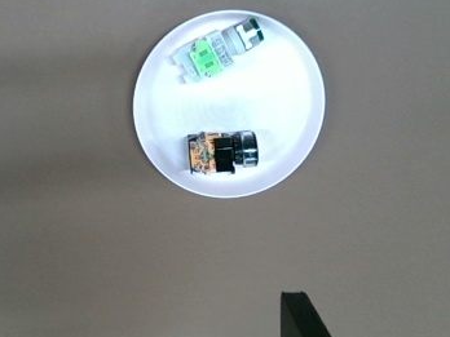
Q1. Would the white plate seen at 270,93 fit inside a box that only just holds the green-and-grey component?
A. no B. yes
A1. A. no

Q2. Which item needs a wide doorway for the arm to carry it through, the white plate seen at 270,93 or the green-and-grey component?
A. the white plate B. the green-and-grey component
A2. A. the white plate

